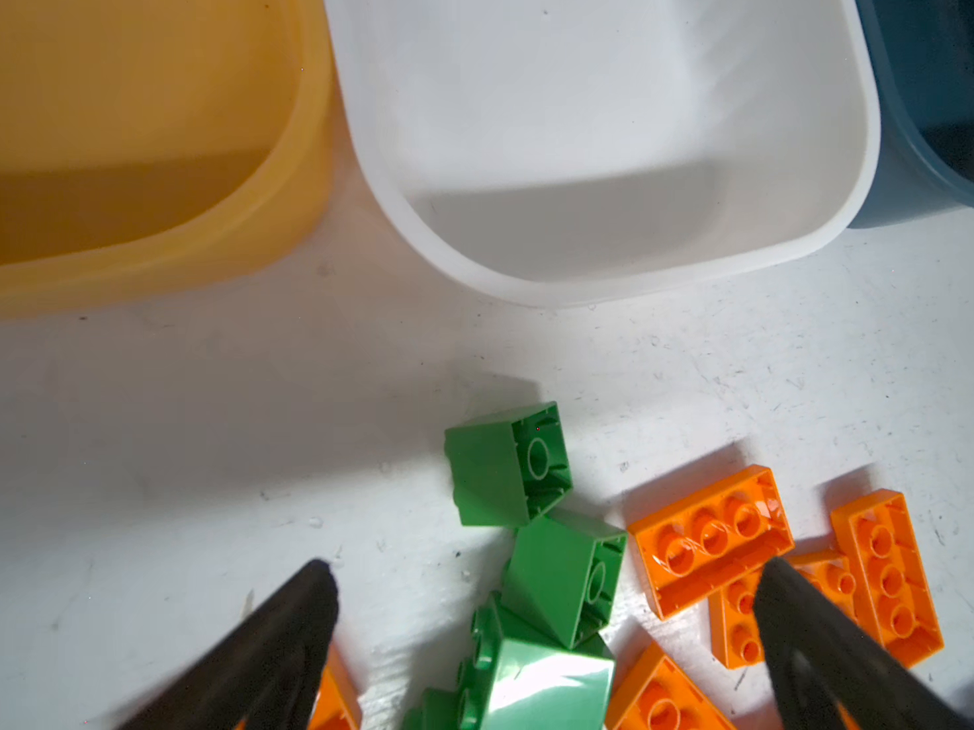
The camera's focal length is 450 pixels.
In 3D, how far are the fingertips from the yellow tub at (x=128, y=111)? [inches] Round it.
7 in away.
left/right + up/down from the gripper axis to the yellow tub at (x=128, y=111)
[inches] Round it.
Shift 5 in to the left and 3 in up.
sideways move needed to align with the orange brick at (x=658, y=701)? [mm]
That's 43 mm to the right.
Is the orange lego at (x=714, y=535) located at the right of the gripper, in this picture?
Yes
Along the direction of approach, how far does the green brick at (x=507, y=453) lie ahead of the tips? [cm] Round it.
Estimated 5 cm.
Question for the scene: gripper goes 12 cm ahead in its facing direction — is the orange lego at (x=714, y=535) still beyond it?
No
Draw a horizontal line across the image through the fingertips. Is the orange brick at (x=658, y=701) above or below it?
In the image, the orange brick at (x=658, y=701) is below the fingertips.
